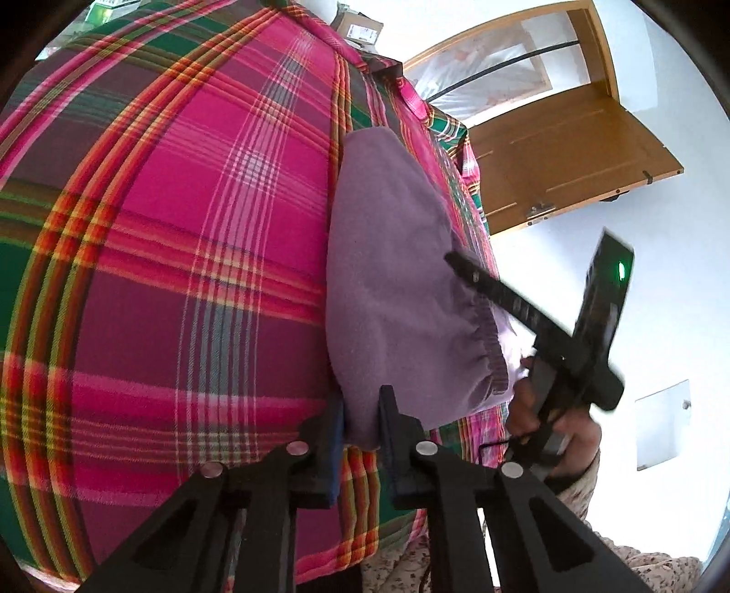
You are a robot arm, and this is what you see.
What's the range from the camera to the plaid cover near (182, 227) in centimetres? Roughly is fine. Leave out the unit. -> 10
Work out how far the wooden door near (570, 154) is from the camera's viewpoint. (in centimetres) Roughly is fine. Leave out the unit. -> 113
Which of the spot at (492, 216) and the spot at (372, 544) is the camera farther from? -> spot at (492, 216)
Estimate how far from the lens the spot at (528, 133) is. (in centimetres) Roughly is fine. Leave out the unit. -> 138
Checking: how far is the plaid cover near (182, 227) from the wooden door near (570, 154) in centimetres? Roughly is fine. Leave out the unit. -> 196
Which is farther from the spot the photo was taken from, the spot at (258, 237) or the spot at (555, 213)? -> spot at (555, 213)
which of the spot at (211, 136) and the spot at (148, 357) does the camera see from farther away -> spot at (211, 136)
